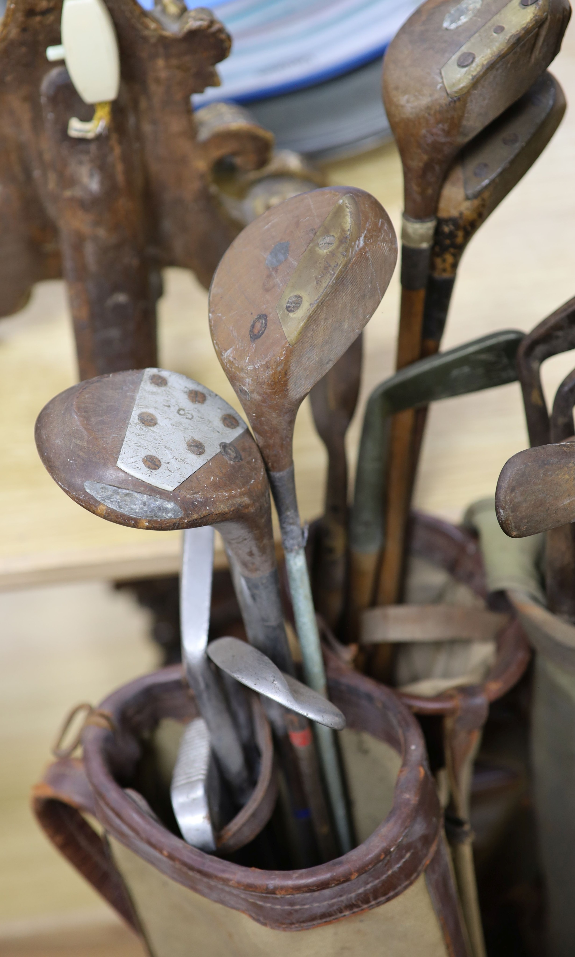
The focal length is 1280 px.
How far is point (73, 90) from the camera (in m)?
0.819
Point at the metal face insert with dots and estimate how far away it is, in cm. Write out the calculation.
Pixel: (176, 430)
Endpoints: (123, 470), (219, 397)
Size in the image = sqrt((219 - 123)**2 + (470 - 397)**2) = 121 px
True size ~ 5.9 cm
Depth = focal length * true size / size in the image = 1280 * 5.9 / 121 = 62.4 cm
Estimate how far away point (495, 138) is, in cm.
72.0
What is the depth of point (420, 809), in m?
0.696
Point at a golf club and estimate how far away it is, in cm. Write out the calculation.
Pixel: (291, 349)
Endpoints: (300, 196), (344, 847)
Size in the image = sqrt((344 - 300)**2 + (847 - 196)**2) = 652 px
True size ~ 32.1 cm
Depth = focal length * true size / size in the image = 1280 * 32.1 / 652 = 63.0 cm
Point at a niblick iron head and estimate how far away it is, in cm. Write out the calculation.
Pixel: (273, 681)
Endpoints: (209, 643), (344, 725)
Size in the image = sqrt((344 - 209)**2 + (725 - 643)**2) = 158 px
True size ~ 8.1 cm
Depth = focal length * true size / size in the image = 1280 * 8.1 / 158 = 65.6 cm
